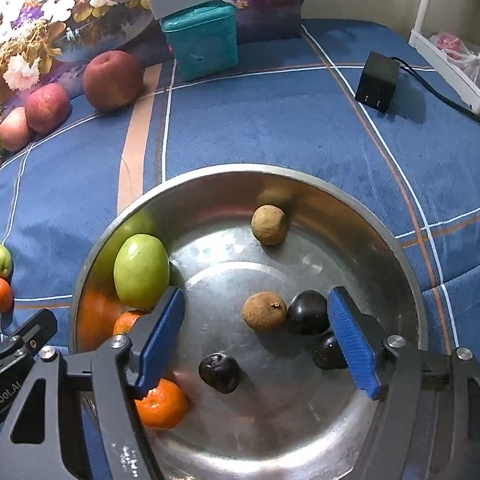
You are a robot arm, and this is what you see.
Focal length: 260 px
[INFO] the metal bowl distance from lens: 13 cm
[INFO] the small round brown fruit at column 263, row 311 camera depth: 14 cm
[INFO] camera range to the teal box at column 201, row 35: 21 cm
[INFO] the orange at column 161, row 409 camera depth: 12 cm
